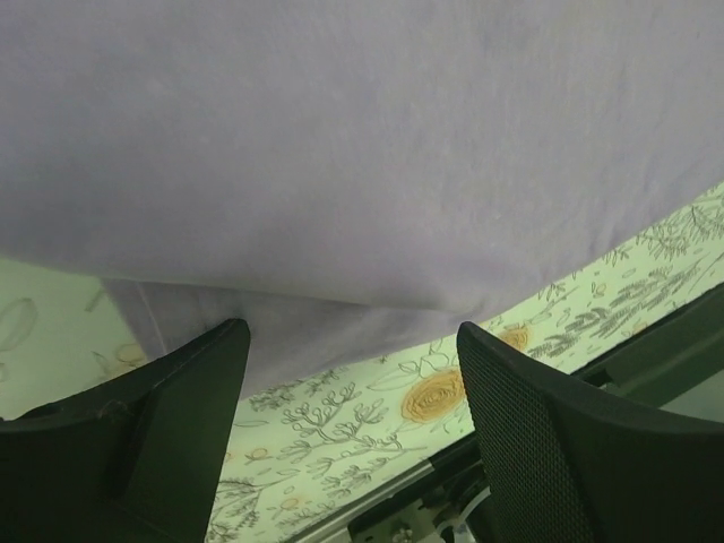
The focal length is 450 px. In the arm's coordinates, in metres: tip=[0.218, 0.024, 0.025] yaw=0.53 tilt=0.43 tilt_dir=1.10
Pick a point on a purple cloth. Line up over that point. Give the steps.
Purple cloth: at (358, 175)
Going straight down, the gripper lands at: (335, 303)
Offset right in the image ≈ 0.007 m
Offset up in the image ≈ 0.048 m
Image right, in the arm's axes = (cos(yaw), sin(yaw)) = (cos(0.53), sin(0.53)) = (0.863, 0.506)
Image up, in the arm's axes = (-sin(yaw), cos(yaw)) = (-0.506, 0.863)
Move = offset right × image right + offset up × image up = 0.007 × (0.863, 0.506) + 0.048 × (-0.506, 0.863) = (-0.018, 0.045) m
Goal = tip + move = (0.218, 0.024) + (-0.018, 0.045) = (0.200, 0.069) m
Distance to move = √((-0.018)² + 0.045²) = 0.048 m
Already lined up (within 0.02 m)? 0.048 ≥ 0.02, so no
